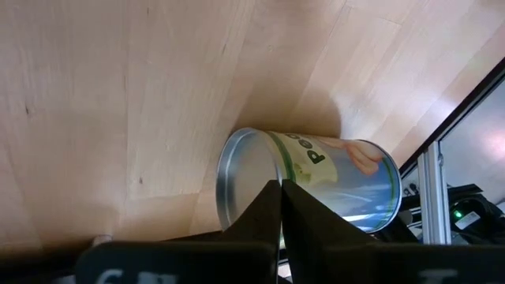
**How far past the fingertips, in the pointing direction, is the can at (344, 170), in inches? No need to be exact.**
1in

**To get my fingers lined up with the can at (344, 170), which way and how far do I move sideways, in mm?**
36mm right

